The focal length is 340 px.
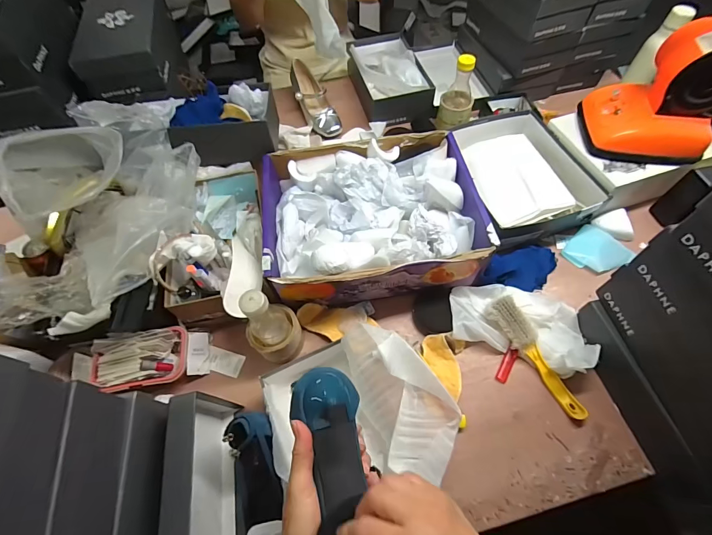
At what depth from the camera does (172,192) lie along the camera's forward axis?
2.144 ft

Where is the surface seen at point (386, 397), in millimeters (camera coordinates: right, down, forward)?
(45, 190, 506)

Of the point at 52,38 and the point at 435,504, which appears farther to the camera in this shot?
the point at 52,38

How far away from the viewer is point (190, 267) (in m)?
0.578

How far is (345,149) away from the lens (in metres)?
0.735

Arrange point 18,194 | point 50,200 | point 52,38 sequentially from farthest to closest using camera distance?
point 52,38 > point 50,200 > point 18,194

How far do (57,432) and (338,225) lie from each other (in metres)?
0.517

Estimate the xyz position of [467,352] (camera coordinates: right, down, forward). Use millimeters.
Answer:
(209, 160, 644)

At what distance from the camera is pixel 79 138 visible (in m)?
0.602

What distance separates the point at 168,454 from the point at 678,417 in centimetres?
68.6

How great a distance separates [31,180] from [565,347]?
915 mm

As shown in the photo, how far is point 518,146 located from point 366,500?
2.677 ft

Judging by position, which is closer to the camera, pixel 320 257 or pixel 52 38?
pixel 320 257

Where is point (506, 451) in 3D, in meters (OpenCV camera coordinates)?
(0.244, 0.298, 0.558)

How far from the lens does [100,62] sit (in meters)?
0.701

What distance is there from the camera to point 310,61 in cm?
114.7

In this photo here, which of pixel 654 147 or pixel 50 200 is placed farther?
pixel 654 147

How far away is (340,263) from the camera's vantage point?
57.5 cm

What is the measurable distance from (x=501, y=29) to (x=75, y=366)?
1.214m

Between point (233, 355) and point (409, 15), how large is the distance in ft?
7.514

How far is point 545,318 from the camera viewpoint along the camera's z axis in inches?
25.06

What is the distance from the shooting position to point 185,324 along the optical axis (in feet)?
2.128

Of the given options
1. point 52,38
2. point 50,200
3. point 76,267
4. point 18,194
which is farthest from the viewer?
point 52,38
